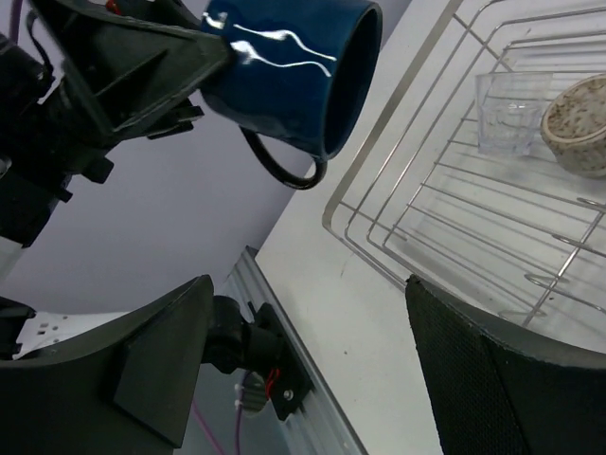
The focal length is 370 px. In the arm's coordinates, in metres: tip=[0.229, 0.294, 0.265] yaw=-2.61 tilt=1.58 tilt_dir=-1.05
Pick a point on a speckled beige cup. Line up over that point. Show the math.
Speckled beige cup: at (573, 123)
Spot straight below the gripper: (564, 400)
Error right in the picture ≈ 0.104 m
Error up in the picture ≈ 0.161 m
Picture right, in the arm's axes = (cos(yaw), sin(yaw)) = (cos(-2.61), sin(-2.61)) = (-0.862, -0.507)
Picture up, in the arm's axes = (-sin(yaw), cos(yaw)) = (0.507, -0.862)
Move = error right × picture right + error up × picture up = 0.104 × (-0.862, -0.507) + 0.161 × (0.507, -0.862) = (-0.008, -0.192) m
Goal = tip + move = (0.229, 0.294) + (-0.008, -0.192) = (0.221, 0.102) m
Length of the move = √((-0.008)² + (-0.192)²) = 0.192 m
Lined up before the move (within 0.02 m)? 0.192 ≥ 0.02, so no
